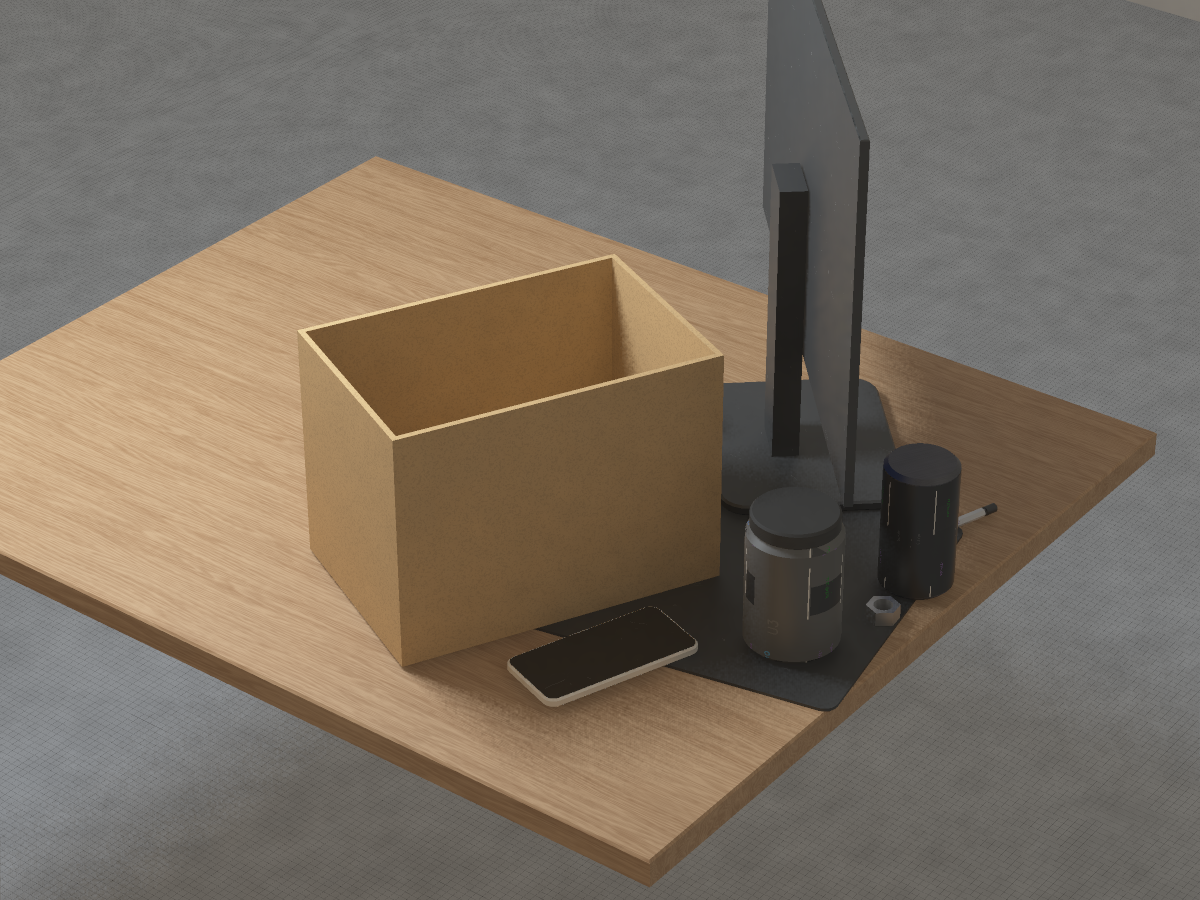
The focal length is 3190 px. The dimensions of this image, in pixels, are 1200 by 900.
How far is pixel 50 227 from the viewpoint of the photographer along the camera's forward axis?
4.894m

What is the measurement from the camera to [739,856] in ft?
11.788

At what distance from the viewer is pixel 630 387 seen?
2621 mm

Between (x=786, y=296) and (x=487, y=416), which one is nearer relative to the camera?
(x=487, y=416)

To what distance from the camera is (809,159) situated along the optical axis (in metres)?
2.767

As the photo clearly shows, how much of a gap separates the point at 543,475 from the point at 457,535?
8.6cm

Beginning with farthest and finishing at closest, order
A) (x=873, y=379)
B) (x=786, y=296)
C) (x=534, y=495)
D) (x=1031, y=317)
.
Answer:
(x=1031, y=317) > (x=873, y=379) > (x=786, y=296) > (x=534, y=495)

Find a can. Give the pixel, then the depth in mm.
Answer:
[919, 521], 2685 mm

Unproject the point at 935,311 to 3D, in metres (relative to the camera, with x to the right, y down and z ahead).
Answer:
(0.490, -0.202, 4.662)

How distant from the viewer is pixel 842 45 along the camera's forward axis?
545.6 cm

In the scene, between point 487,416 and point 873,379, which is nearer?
point 487,416

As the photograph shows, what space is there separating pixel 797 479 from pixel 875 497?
7.5 cm

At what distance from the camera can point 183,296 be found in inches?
125.95

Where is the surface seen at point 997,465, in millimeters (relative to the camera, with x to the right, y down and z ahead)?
(364, 14, 2923)

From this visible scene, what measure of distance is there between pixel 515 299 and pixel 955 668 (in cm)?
130.2

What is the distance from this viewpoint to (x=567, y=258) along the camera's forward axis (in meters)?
3.266

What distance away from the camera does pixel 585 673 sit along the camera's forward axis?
2628mm

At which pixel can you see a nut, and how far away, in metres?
(882, 611), 2.694 metres

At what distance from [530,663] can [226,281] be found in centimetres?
75.2
